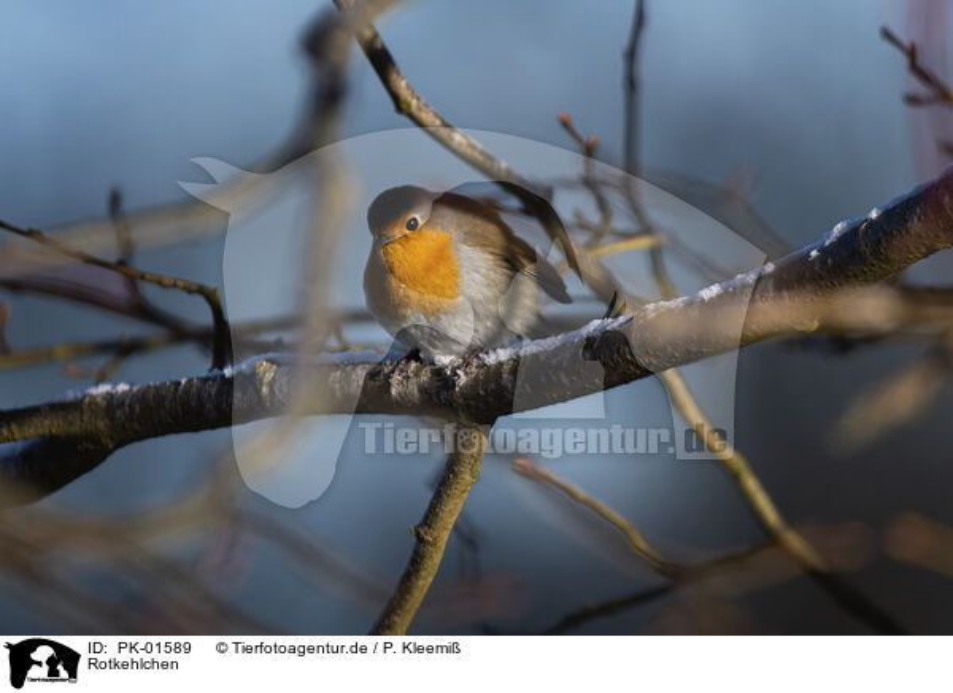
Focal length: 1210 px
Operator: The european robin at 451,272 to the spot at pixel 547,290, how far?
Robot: 46 millimeters
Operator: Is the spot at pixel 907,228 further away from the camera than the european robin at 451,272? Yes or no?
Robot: No.
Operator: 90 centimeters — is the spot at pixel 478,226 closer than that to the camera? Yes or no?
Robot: Yes.
